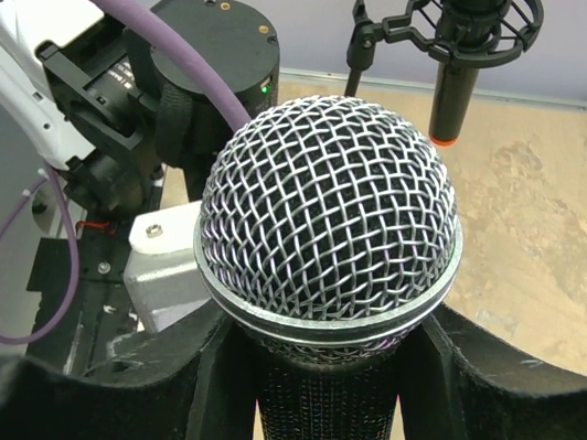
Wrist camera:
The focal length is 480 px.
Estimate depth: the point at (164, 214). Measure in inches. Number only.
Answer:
7.0
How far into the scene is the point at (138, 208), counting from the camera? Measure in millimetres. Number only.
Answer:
598
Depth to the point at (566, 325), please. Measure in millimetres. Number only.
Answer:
592
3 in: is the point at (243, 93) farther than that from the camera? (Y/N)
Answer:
Y
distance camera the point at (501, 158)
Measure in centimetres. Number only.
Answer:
69.3
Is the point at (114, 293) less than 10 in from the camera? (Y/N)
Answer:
N
